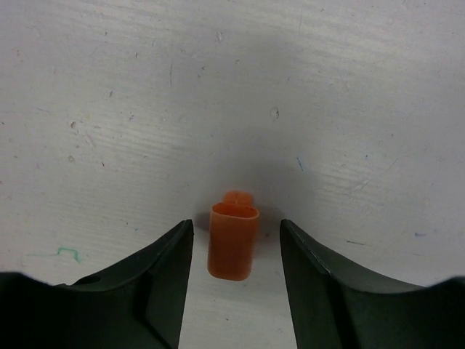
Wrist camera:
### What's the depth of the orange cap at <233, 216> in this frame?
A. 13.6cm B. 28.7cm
A

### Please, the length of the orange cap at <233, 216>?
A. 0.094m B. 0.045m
B

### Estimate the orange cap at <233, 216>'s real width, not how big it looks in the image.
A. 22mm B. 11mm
A

